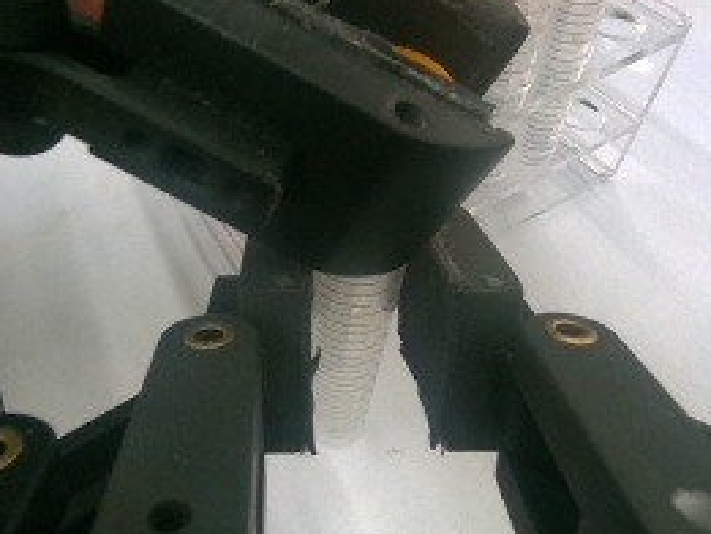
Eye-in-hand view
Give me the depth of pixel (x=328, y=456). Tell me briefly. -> About 183 mm.
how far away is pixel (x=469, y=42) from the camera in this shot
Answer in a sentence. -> I'd estimate 75 mm.
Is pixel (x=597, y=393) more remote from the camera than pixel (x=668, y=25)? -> no
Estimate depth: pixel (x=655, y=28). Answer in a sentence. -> It's roughly 196 mm from the lens.
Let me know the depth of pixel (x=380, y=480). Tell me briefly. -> Roughly 179 mm.
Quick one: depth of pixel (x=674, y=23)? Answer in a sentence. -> The depth is 196 mm.
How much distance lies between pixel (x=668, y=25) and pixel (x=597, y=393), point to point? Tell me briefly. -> Close to 171 mm.
